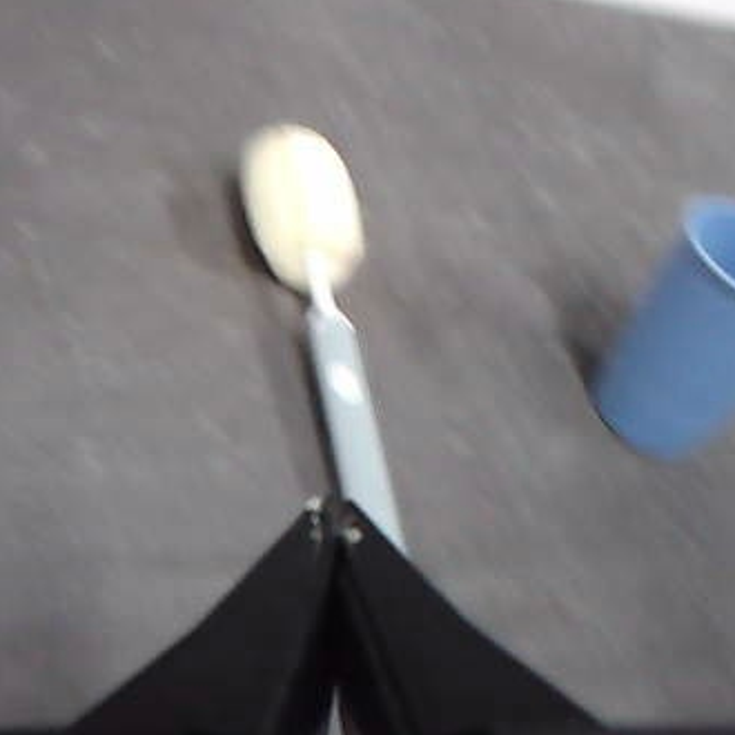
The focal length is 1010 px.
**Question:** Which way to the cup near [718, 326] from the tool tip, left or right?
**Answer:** right

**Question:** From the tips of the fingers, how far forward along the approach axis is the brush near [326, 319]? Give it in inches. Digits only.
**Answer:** 12.2

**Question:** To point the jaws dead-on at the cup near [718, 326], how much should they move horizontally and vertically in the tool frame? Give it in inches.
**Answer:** 6.5 to the right, then 3.1 down

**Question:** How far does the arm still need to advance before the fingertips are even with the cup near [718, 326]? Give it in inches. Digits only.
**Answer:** 11.5

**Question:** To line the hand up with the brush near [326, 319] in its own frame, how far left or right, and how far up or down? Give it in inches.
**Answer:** 0.1 to the left, then 3.2 down

